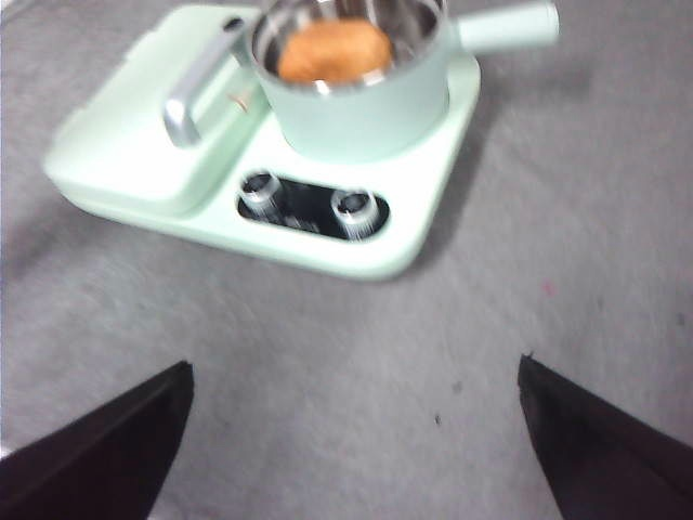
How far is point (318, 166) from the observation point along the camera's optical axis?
417 millimetres

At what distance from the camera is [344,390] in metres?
0.366

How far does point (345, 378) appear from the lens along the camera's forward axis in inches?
14.59

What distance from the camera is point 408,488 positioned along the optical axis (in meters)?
0.323

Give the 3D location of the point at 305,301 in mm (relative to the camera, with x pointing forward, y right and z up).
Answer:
(413, -42, -37)

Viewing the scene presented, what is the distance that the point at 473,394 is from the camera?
1.139ft

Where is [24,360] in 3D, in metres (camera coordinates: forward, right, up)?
(0.433, -0.293, -0.090)

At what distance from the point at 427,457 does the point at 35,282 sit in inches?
16.03

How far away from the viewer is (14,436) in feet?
1.298

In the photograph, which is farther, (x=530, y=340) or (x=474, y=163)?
(x=474, y=163)

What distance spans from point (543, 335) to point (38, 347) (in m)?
0.429

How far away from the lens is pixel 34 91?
26.12 inches

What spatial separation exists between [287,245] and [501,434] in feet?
0.675

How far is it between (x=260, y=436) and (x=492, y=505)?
166 millimetres

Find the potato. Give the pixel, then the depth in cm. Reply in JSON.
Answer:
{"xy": [334, 51], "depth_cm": 36.4}

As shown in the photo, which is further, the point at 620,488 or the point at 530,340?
the point at 530,340

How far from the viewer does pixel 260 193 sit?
0.389 m

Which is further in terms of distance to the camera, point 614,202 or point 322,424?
point 614,202
